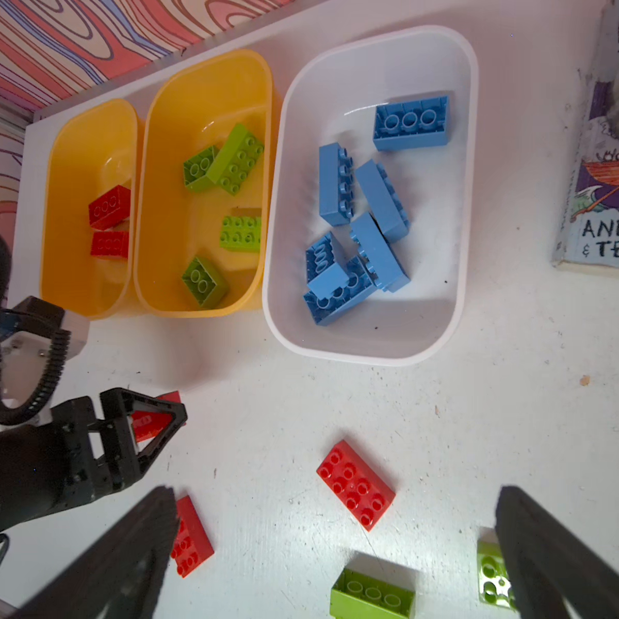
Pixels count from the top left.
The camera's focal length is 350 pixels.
Q1. When handing tools across in bottom-to-top image order, which of the red lego at (353, 480) or the small lime green brick at (243, 149) passes over first?
A1. the red lego

Q2. Knock the red lego at (353, 480) into the small lime green brick at (243, 149): which way does the small lime green brick at (243, 149) go on camera, right or left?
A2. left

Q3. Compared with the small lime green brick at (243, 149), which side edge of the frame is the red lego at (353, 480) closer to, right or left?
A3. right

